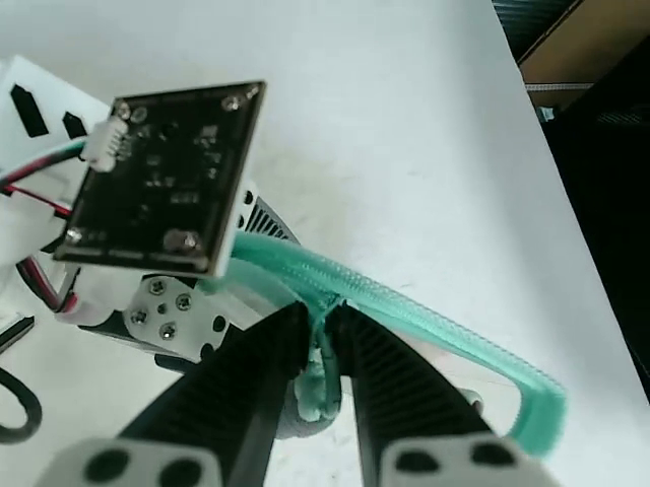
Query: I want the one farther from the camera, the surface at (464, 149) or the surface at (92, 79).
Result: surface at (464, 149)
Query: What distance separates the surface at (306, 101) from the camera, in cm? No need to be exact.
Result: 43
Query: Does the gap between the lens and the surface at (354, 75) exceed 100 centimeters? Return a boolean.
Result: False
Query: In this picture, how far from the camera is the surface at (312, 39), in cm? No need to be exact.
Result: 44
